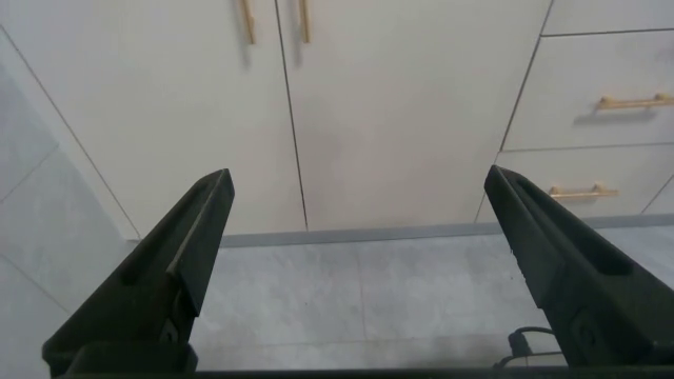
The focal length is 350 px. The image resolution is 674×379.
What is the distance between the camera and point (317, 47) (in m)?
0.51

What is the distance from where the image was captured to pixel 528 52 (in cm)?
53.3

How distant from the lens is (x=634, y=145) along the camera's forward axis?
673mm

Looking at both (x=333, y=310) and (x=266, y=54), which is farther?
(x=333, y=310)

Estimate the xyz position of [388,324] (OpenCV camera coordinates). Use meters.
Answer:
(0.108, 0.283, 0.735)

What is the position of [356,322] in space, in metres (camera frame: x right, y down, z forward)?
(0.041, 0.280, 0.739)

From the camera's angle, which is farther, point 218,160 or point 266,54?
point 218,160

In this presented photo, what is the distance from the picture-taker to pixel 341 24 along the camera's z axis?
0.49m

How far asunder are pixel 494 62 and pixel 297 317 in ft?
2.03

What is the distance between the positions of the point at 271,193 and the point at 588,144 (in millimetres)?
631

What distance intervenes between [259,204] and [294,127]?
0.675ft

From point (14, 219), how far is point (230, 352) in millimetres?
433

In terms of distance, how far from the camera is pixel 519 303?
2.511 feet

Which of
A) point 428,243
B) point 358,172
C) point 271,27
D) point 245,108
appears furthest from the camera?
point 428,243

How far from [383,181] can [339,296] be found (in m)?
0.28

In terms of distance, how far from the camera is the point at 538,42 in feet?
1.72

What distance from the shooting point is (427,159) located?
0.67m

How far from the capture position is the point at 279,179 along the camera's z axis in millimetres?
685

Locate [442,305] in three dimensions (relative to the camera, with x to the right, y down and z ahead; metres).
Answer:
(0.234, 0.252, 0.763)

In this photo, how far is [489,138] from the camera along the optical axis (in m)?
0.64

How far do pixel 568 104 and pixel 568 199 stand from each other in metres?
0.26

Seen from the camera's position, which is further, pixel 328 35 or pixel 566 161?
pixel 566 161

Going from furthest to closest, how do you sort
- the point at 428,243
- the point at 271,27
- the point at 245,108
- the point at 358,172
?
1. the point at 428,243
2. the point at 358,172
3. the point at 245,108
4. the point at 271,27
